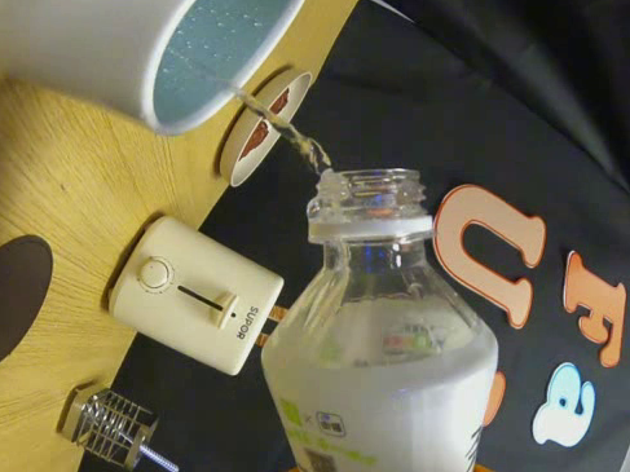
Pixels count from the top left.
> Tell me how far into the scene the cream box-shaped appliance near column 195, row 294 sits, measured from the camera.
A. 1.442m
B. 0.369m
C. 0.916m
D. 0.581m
B. 0.369m
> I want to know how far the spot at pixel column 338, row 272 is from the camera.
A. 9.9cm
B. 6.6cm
A. 9.9cm
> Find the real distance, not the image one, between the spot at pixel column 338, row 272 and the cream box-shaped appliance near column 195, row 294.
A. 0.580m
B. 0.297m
B. 0.297m
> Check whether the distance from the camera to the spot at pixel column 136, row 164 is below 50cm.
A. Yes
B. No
A. Yes
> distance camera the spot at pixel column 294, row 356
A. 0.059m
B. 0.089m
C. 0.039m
B. 0.089m
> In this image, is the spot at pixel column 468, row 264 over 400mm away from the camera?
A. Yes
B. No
A. Yes
